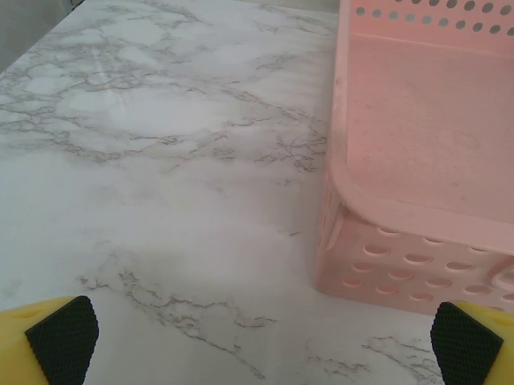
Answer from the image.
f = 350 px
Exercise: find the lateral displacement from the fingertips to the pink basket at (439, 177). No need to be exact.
11 cm to the right
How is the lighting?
Soft and fairly dim.
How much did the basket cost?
The photo doesn't show its price, so I can't tell.
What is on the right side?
It is a pink plastic basket with holes in its sides.
